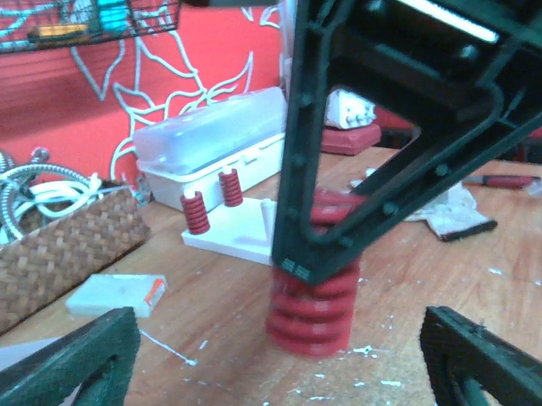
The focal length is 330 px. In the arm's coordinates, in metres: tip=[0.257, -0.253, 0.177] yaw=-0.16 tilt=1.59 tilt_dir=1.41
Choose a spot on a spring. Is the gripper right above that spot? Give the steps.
Spring: pixel (192, 203)
Where the gripper would land: (283, 343)
Offset right in the image ≈ -0.127 m
Offset up in the image ≈ 0.315 m
Image right, in the arm's axes = (cos(yaw), sin(yaw)) = (cos(-0.16), sin(-0.16)) = (0.987, -0.159)
Image up, in the arm's axes = (-sin(yaw), cos(yaw)) = (0.159, 0.987)
Move = offset right × image right + offset up × image up = -0.127 × (0.987, -0.159) + 0.315 × (0.159, 0.987) = (-0.075, 0.331) m
Target = tip + move = (0.257, -0.253) + (-0.075, 0.331) = (0.182, 0.078) m
Length of the move = √((-0.075)² + 0.331²) = 0.339 m
Lined up (within 0.02 m)? 0.339 ≥ 0.02, so no
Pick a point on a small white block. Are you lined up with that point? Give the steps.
Small white block: pixel (102, 293)
Where the gripper would land: (283, 343)
Offset right in the image ≈ -0.215 m
Offset up in the image ≈ 0.208 m
Image right, in the arm's axes = (cos(yaw), sin(yaw)) = (cos(-0.16), sin(-0.16)) = (0.987, -0.159)
Image up, in the arm's axes = (-sin(yaw), cos(yaw)) = (0.159, 0.987)
Move = offset right × image right + offset up × image up = -0.215 × (0.987, -0.159) + 0.208 × (0.159, 0.987) = (-0.179, 0.239) m
Target = tip + move = (0.257, -0.253) + (-0.179, 0.239) = (0.078, -0.014) m
Length of the move = √((-0.179)² + 0.239²) = 0.299 m
Lined up (within 0.02 m)? 0.299 ≥ 0.02, so no
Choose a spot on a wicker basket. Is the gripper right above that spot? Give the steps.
Wicker basket: pixel (47, 262)
Where the gripper would land: (283, 343)
Offset right in the image ≈ -0.276 m
Offset up in the image ≈ 0.228 m
Image right, in the arm's axes = (cos(yaw), sin(yaw)) = (cos(-0.16), sin(-0.16)) = (0.987, -0.159)
Image up, in the arm's axes = (-sin(yaw), cos(yaw)) = (0.159, 0.987)
Move = offset right × image right + offset up × image up = -0.276 × (0.987, -0.159) + 0.228 × (0.159, 0.987) = (-0.236, 0.269) m
Target = tip + move = (0.257, -0.253) + (-0.236, 0.269) = (0.021, 0.016) m
Length of the move = √((-0.236)² + 0.269²) = 0.358 m
Lined up (within 0.02 m)? 0.358 ≥ 0.02, so no
